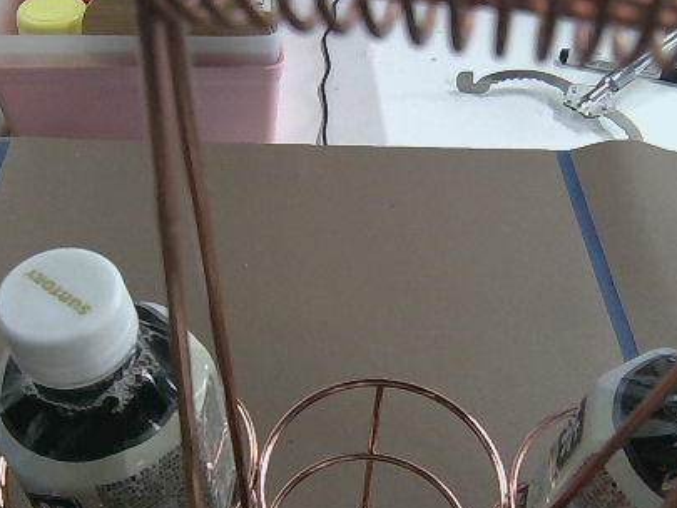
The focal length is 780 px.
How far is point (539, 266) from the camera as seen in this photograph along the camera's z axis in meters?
0.495

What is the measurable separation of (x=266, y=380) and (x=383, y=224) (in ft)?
0.471

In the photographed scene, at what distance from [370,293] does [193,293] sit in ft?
0.349

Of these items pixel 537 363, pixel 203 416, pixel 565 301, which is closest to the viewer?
pixel 203 416

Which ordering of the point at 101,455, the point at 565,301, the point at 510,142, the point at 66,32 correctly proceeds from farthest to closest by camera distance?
the point at 510,142
the point at 66,32
the point at 565,301
the point at 101,455

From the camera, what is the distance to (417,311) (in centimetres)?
46.4

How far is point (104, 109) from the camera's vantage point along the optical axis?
2.114 feet

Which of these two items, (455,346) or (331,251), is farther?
(331,251)

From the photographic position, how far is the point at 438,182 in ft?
1.789

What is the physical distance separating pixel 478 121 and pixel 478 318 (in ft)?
1.165

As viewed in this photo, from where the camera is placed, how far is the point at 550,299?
1.559 feet

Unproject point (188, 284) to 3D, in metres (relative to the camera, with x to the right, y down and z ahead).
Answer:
(-0.090, 0.019, 0.468)

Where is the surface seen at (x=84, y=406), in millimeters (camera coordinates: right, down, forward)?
(-64, 39, 194)

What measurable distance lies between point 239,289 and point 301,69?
1.330 feet

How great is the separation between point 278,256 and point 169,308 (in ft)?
1.168

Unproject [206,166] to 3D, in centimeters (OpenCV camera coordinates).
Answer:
(-9.2, -6.1, 54.6)

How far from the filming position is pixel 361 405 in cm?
41.6

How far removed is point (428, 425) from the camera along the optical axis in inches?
16.17

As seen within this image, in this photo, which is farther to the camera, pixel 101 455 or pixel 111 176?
pixel 111 176

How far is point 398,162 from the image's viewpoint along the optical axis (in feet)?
1.834

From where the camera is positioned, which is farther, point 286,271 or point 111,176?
point 111,176

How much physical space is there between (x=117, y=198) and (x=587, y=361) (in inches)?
12.40

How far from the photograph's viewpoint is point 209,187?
20.87 inches
